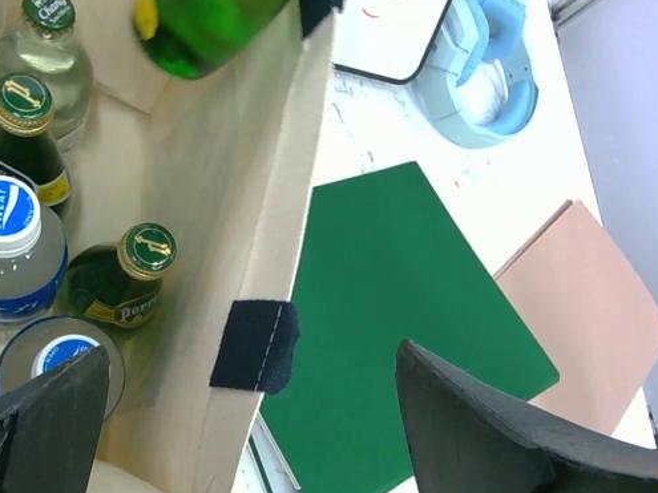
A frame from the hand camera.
Prompt: How far do the fingertips need to slide left or right to match up with the blue label seen at (1,206) (centimetres)? Roughly is fine.
Response: 10 centimeters left or so.

Prompt: Along the approach axis only, how far from the fingertips to the blue label seen at (1,206) (centimetres)? Roughly is fine.
Response: Approx. 8 centimeters.

Prompt: Align with the green Perrier bottle seen at (113,282): left or right?
Response: Left, I think.

Prompt: Is the Chang bottle seen at (43,47) sitting left or right of the fingertips?
Response: From what I can see, left.

Prompt: How far does the camera sit from the Chang bottle seen at (43,47) (centimetres)? Roughly is fine.
Response: 29 centimeters.

